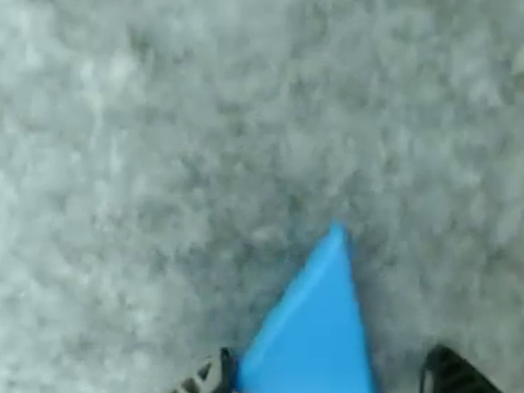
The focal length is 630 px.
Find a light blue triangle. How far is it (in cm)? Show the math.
Position in the image: (311, 343)
Opposite edges: (236, 367), (367, 343)
Apparent span = sqrt((367 - 236)^2 + (367 - 343)^2) = 133 px
Actual span: about 2.5 cm
Depth = focal length * actual span / apparent span = 630 * 2.5 / 133 = 11.8 cm
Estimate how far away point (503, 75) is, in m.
0.10
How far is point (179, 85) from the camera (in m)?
0.10
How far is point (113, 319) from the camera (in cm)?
11.5
